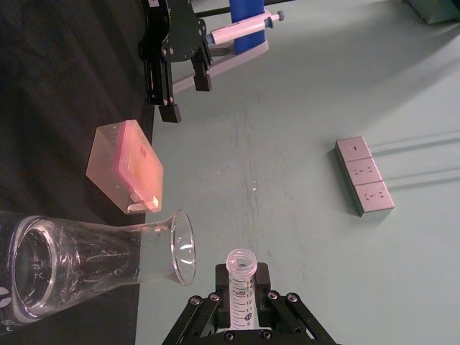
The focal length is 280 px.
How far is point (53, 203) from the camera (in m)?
0.278
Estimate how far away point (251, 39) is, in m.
0.567
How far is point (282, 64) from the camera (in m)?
1.150
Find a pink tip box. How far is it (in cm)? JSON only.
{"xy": [125, 168], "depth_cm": 34.0}
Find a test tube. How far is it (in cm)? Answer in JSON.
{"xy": [241, 261], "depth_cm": 15.3}
